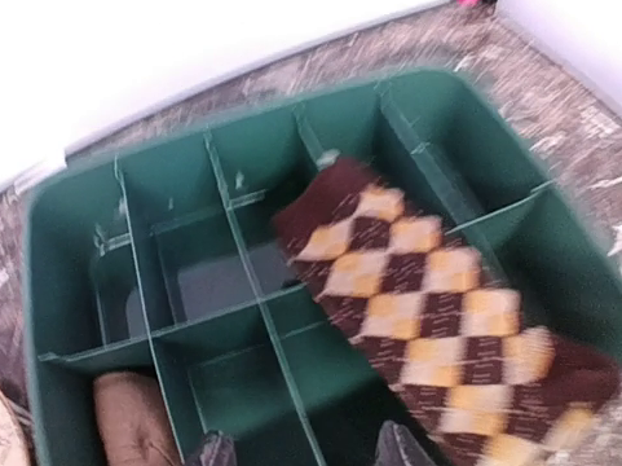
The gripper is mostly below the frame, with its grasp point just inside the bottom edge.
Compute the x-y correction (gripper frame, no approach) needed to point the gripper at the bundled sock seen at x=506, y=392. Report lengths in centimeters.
8.9 cm to the right / 5.3 cm down.
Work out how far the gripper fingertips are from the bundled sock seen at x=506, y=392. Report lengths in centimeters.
12.0 cm.
